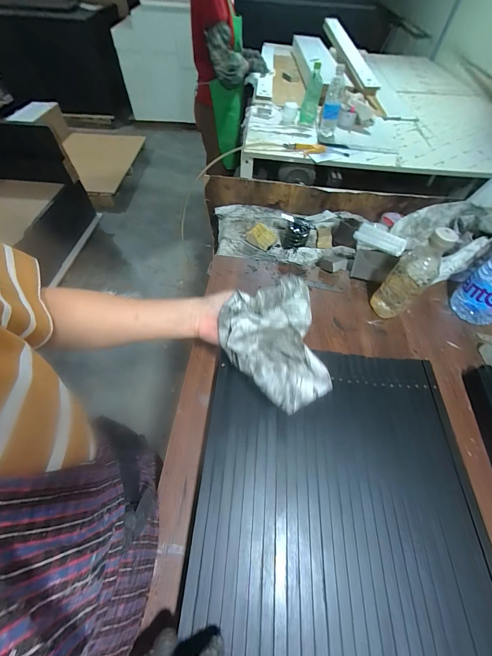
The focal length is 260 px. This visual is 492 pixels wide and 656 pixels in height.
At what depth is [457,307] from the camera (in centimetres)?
61.5

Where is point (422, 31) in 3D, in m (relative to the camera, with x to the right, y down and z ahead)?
(1.152, -1.934, 1.682)

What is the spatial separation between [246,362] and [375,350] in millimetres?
319

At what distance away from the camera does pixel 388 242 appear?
639 mm

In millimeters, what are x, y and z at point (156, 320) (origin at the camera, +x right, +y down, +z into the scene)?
(-128, -11, 369)

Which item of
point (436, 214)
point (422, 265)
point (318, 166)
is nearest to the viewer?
point (422, 265)

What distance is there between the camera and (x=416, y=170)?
97.2 centimetres

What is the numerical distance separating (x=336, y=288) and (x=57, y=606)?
649 millimetres

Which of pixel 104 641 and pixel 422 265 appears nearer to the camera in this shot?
pixel 104 641

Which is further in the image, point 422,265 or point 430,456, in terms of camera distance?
point 422,265

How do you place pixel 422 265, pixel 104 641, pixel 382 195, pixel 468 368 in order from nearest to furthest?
pixel 104 641 < pixel 422 265 < pixel 468 368 < pixel 382 195

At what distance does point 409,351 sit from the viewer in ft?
1.816

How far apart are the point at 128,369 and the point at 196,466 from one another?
1181 millimetres

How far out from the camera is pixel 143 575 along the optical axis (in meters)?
0.288

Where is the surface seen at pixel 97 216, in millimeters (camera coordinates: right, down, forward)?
(-1169, -875, 2032)

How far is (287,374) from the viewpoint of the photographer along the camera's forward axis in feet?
1.134

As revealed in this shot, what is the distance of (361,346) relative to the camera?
1.813ft

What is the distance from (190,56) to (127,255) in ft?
5.151

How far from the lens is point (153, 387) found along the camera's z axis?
1.429 meters

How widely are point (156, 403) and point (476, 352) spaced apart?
1.348 m

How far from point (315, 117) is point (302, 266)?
902 mm

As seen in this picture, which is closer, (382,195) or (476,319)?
(476,319)

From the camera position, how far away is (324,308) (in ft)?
2.003
